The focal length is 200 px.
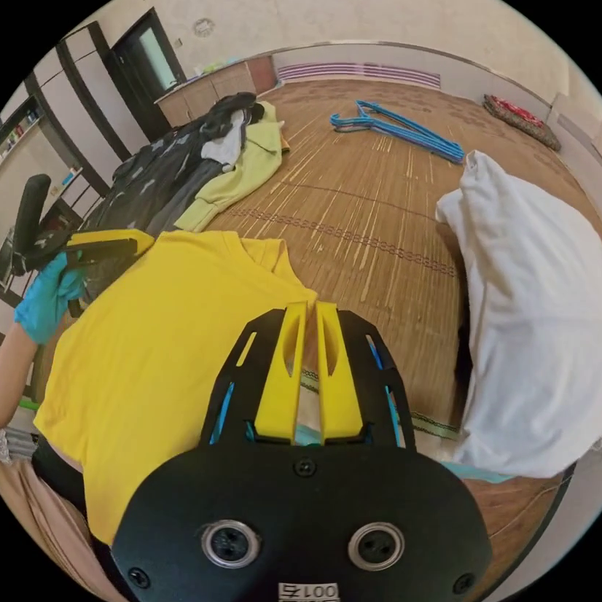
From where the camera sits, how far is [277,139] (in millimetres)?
357

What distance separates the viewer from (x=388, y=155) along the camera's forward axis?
0.348 metres

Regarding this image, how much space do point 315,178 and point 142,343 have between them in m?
0.355

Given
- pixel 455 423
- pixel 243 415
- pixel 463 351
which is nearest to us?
pixel 243 415

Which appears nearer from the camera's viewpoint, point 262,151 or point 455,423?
point 455,423

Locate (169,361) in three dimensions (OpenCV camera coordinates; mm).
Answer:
(-130, 58, 172)

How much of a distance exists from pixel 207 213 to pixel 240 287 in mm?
170

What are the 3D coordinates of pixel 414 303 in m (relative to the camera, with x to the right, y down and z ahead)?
(0.124, 0.002, 0.203)

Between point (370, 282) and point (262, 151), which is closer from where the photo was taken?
point (370, 282)

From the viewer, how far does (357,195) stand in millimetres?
290

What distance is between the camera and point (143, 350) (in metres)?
0.177

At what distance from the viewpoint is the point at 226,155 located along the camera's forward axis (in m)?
0.367

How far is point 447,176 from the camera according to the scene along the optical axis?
0.302m

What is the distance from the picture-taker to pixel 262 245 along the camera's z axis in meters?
0.238

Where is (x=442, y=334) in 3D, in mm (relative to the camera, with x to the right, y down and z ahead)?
(151, 35, 185)

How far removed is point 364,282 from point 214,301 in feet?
0.529

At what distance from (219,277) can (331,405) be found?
190mm

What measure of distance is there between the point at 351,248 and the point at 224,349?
0.184 m

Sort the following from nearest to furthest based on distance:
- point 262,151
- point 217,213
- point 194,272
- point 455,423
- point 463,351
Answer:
point 455,423 < point 463,351 < point 194,272 < point 217,213 < point 262,151

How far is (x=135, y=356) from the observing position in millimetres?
173

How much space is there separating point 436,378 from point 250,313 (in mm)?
197

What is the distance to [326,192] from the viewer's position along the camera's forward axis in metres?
0.300

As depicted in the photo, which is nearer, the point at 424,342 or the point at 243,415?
the point at 243,415
